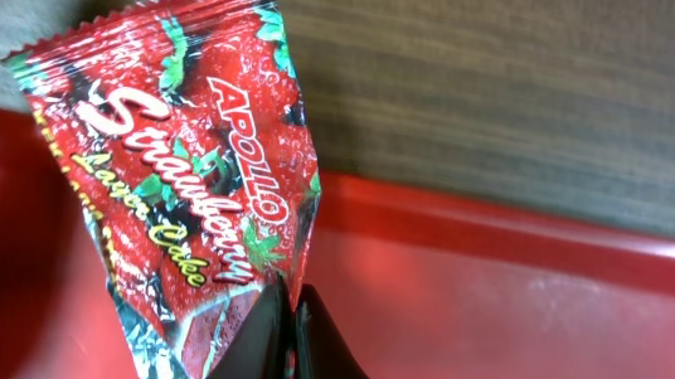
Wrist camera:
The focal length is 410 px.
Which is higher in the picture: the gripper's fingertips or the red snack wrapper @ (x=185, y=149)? the red snack wrapper @ (x=185, y=149)
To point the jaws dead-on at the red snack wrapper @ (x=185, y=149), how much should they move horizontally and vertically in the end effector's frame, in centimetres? left by 2.2 and up by 3.5
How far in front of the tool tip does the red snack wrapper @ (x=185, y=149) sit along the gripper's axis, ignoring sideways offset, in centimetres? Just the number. 1.0
